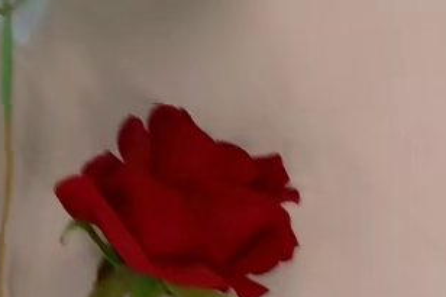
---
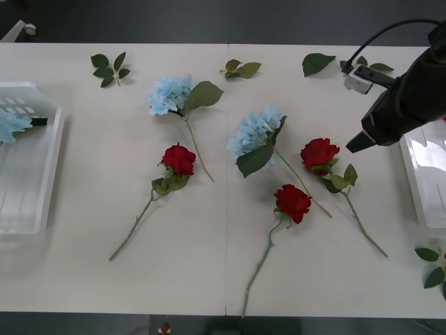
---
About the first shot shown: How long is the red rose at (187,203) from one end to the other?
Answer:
about 83 mm
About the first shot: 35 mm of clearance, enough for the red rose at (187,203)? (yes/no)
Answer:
no
